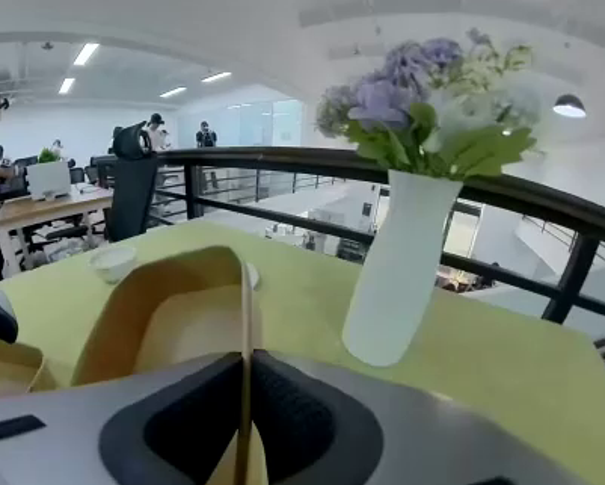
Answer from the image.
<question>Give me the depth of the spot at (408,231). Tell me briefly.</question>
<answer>Depth: 23.9 cm.</answer>
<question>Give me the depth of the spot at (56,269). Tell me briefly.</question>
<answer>Depth: 33.0 cm.</answer>
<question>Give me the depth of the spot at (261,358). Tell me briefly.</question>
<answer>Depth: 9.6 cm.</answer>
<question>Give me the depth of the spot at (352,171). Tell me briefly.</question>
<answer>Depth: 59.9 cm.</answer>
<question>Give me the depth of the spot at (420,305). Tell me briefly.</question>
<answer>Depth: 25.4 cm.</answer>
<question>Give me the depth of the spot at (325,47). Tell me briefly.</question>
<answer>Depth: 390.4 cm.</answer>
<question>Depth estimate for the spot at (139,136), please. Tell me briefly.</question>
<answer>Depth: 76.6 cm.</answer>
